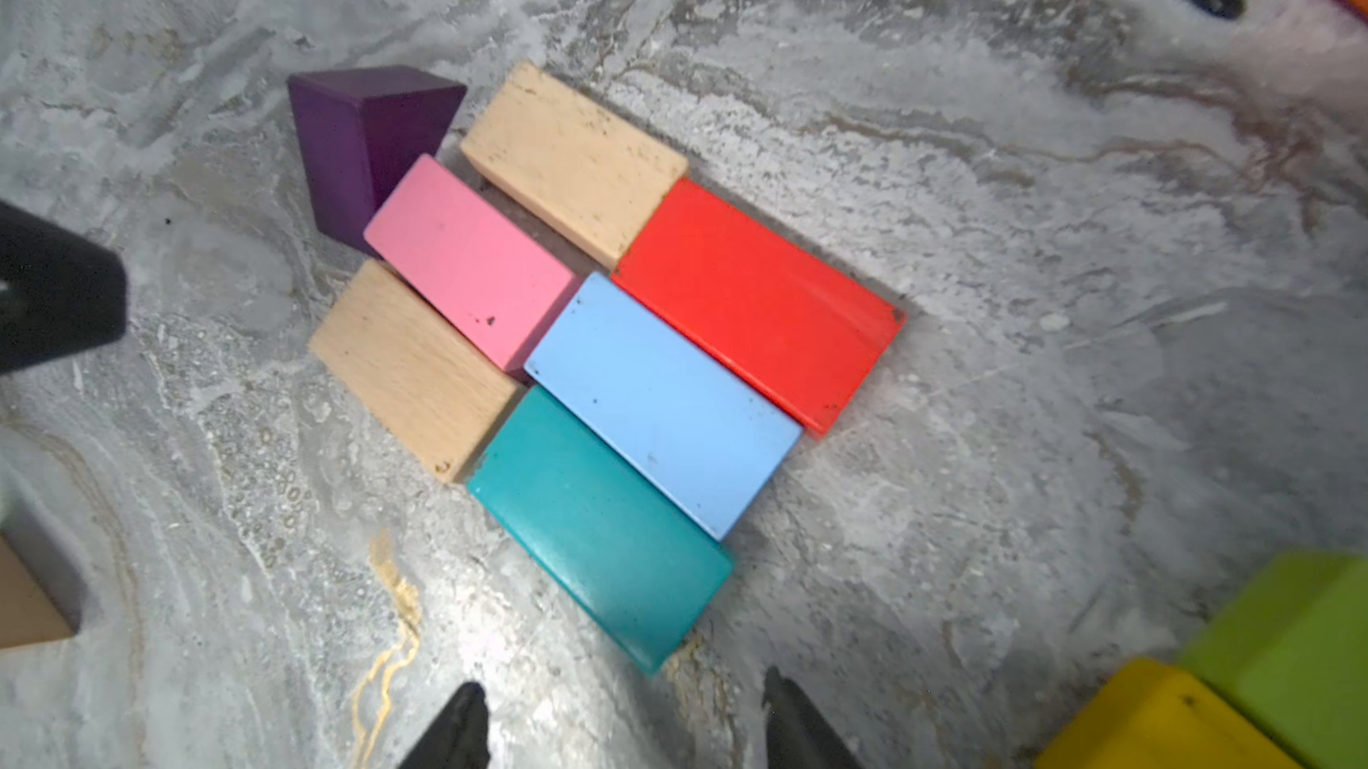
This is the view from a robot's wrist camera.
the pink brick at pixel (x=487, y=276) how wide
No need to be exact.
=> I'd put it at 3 centimetres.
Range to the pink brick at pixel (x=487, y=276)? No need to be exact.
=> About 14 centimetres from the camera.
